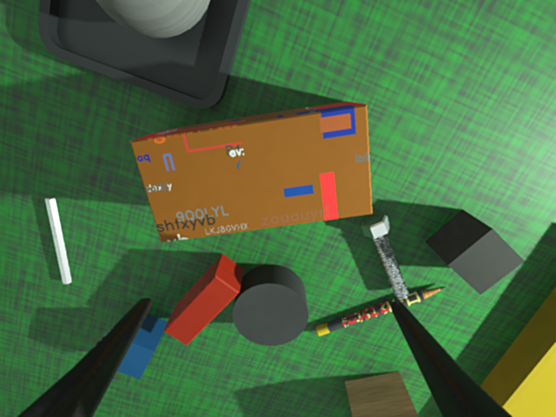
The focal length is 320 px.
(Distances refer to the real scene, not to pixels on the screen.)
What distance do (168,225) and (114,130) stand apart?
80 millimetres

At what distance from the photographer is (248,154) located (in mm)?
151

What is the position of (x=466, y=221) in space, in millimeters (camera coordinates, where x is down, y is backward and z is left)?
(8, -203, -121)

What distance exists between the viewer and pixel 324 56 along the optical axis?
182 millimetres

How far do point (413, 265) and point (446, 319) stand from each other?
0.058 metres

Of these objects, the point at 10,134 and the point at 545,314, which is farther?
the point at 545,314

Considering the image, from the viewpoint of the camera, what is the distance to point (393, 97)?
0.189 metres

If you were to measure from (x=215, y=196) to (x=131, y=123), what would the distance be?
0.275 ft

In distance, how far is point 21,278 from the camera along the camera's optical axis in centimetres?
23.4

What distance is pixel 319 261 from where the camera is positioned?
0.228 metres

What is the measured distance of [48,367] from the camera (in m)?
0.264

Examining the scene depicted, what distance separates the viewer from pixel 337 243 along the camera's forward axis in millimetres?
223

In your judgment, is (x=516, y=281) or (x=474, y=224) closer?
(x=474, y=224)

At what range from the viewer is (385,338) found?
0.252 m

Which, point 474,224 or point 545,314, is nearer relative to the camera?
point 474,224

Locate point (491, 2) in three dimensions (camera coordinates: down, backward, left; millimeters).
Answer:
(-112, -172, -116)

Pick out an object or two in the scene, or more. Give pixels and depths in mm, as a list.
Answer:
- bolt [379, 231]: 203 mm
- box [257, 171]: 154 mm
- block [205, 300]: 205 mm
- pen [373, 311]: 235 mm
- cap [270, 306]: 212 mm
- cube [474, 251]: 189 mm
